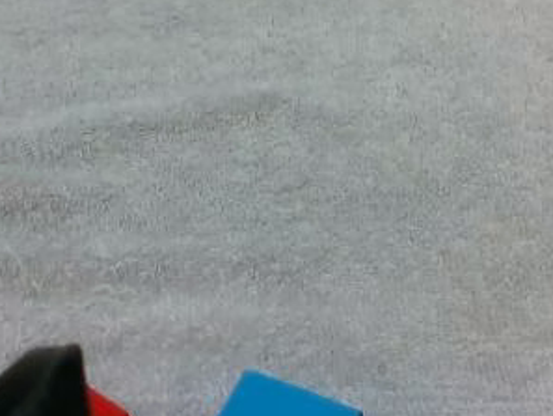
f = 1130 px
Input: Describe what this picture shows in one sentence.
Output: A grey, fabric-like surface fills most of the view, with parts of a blue object, a red object and a dark, blurry shape along the bottom edge.
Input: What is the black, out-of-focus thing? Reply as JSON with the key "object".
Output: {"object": "probably part of the gripper"}
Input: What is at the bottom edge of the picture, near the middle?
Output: It is a flat-looking blue object with straight edges, possibly a block, that is only partly in view.
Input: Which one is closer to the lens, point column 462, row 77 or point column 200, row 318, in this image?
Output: Point column 200, row 318.
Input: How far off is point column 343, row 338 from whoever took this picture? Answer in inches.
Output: 15.1in.
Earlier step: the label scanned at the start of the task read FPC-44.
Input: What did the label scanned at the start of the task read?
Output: The label read FPC-44.
